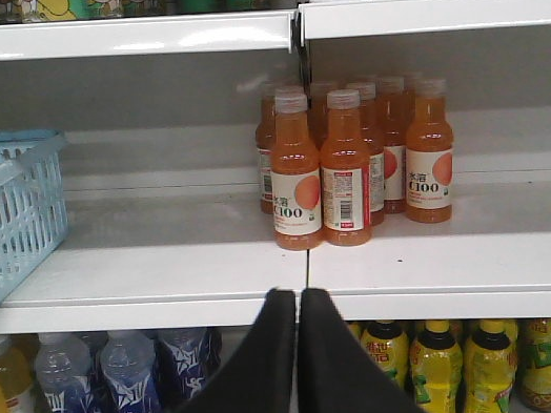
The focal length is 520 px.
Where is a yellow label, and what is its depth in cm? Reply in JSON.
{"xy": [435, 368], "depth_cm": 66.9}
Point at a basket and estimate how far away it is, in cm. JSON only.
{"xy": [15, 219], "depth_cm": 60.7}
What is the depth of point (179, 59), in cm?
82.5
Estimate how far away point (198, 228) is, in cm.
75.7
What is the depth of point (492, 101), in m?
0.83
